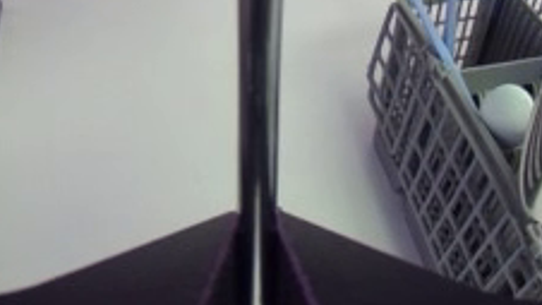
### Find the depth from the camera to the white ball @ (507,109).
26.0 cm

